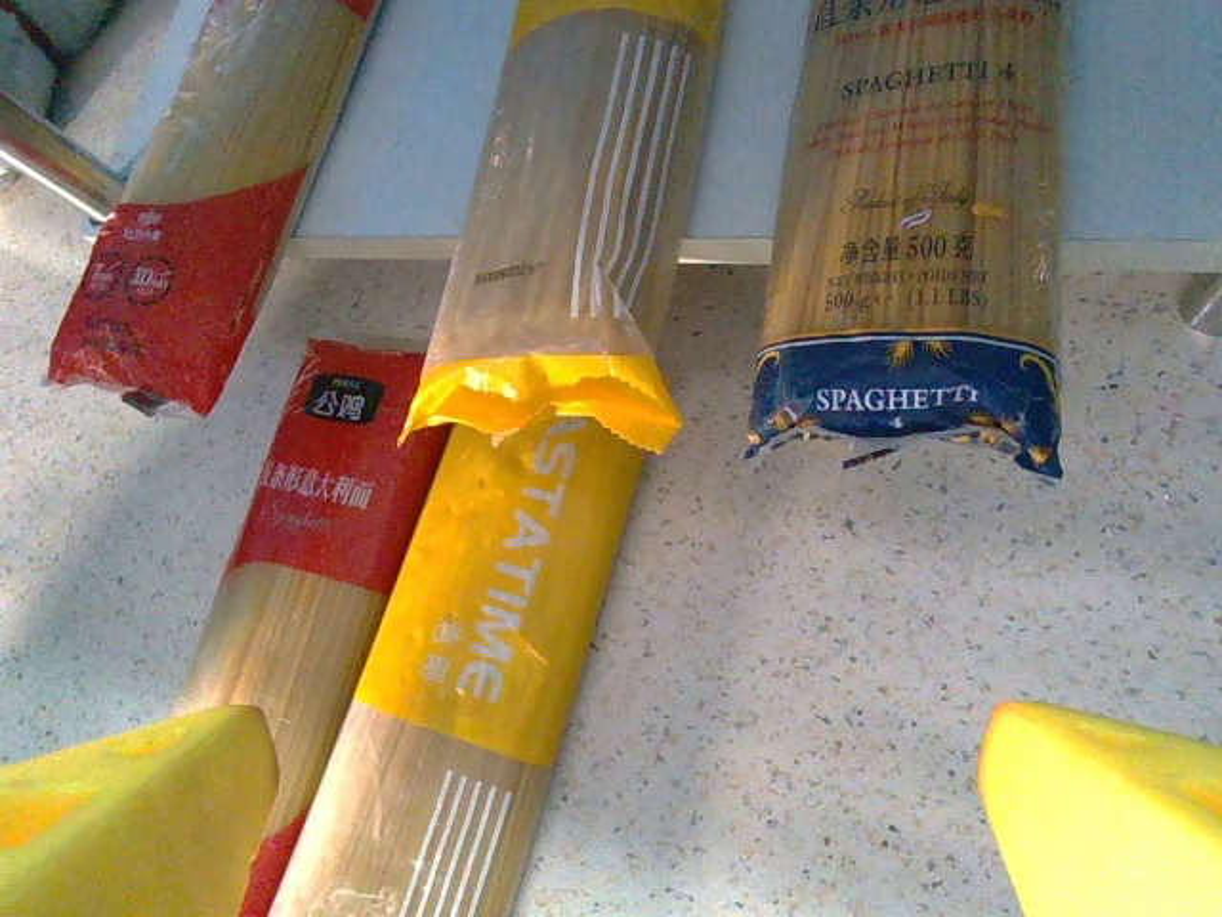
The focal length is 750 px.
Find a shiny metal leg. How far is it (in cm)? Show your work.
Pixel: (35, 148)
Endpoints: (38, 179), (65, 137)
Span in pixels = sqrt((65 - 38)^2 + (179 - 137)^2) = 50 px
Physical span ≈ 2.2 cm
Distance = focal length * physical span / span in pixels = 750 * 2.2 / 50 = 33.0 cm
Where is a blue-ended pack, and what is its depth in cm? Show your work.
Pixel: (909, 323)
Endpoints: (776, 238), (1056, 238)
Span in pixels = 1056 - 776 = 280 px
Physical span ≈ 7.4 cm
Distance = focal length * physical span / span in pixels = 750 * 7.4 / 280 = 19.8 cm
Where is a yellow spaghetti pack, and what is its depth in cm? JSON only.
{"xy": [562, 276], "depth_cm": 21.9}
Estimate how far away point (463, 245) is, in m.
0.251
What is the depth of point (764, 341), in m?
0.215
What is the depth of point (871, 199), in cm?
20.7
